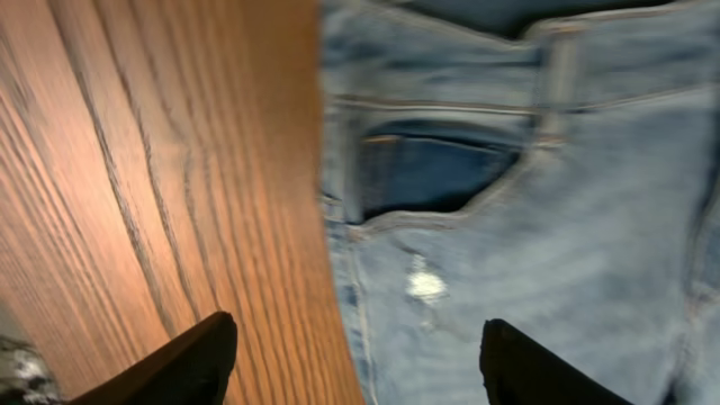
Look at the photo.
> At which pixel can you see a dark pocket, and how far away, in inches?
433,174, 7 inches
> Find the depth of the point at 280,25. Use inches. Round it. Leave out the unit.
6
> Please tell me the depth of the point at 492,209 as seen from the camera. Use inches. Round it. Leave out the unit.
8
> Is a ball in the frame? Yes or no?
No
